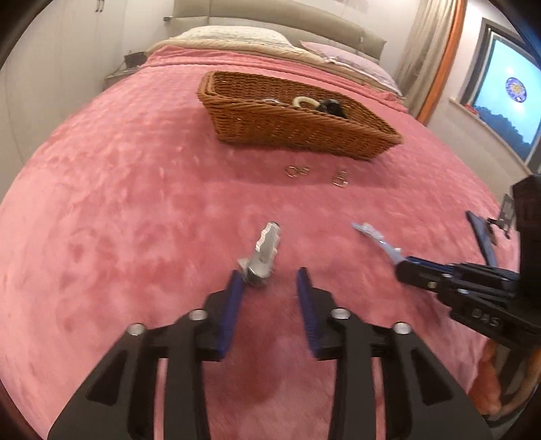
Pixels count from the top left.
Prompt: Tell me the distance from the viewpoint to the point at (253, 82). A rough figure will do.
Response: The point at (253, 82) is at a depth of 298 millimetres.

Prompt: Less than 370 millimetres from the camera: is that where the point at (326, 200) is? Return a boolean.
Response: True

Prompt: Can you tell how far the point at (199, 299) is from the camera? A rough figure will do.
Response: From the viewpoint of this photo, the point at (199, 299) is 114 millimetres away.

Prompt: How far does the camera sit from the point at (292, 267)? A rough figure will do.
Response: The distance between the lens and the point at (292, 267) is 142 millimetres.

Prompt: distance camera the point at (170, 131)
A rough figure will do.
Response: The point at (170, 131) lies at roughly 229 millimetres from the camera.

Prompt: For this image, determine the depth of the point at (424, 275). A rough figure will do.
Response: The distance between the camera and the point at (424, 275) comes out to 126 millimetres.

Prompt: What depth does the camera see the point at (270, 251) at? A rough figure will do.
Response: The camera is separated from the point at (270, 251) by 136 millimetres.

Prompt: Measure the point at (170, 131) to the point at (270, 251), straight line. A rough figure will do.
Response: distance from the point at (170, 131) to the point at (270, 251) is roughly 212 millimetres

